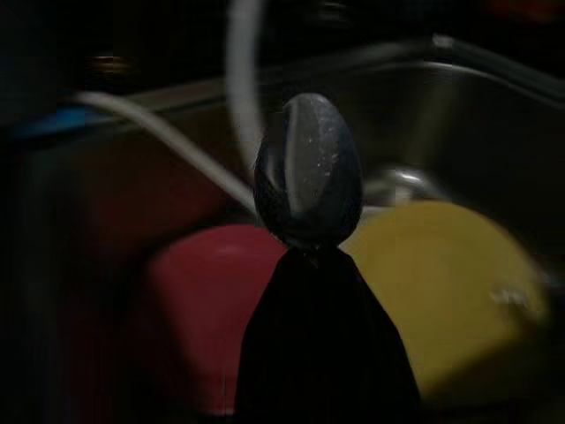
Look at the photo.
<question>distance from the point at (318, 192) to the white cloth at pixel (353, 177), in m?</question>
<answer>There isn't a white cloth in this view.</answer>
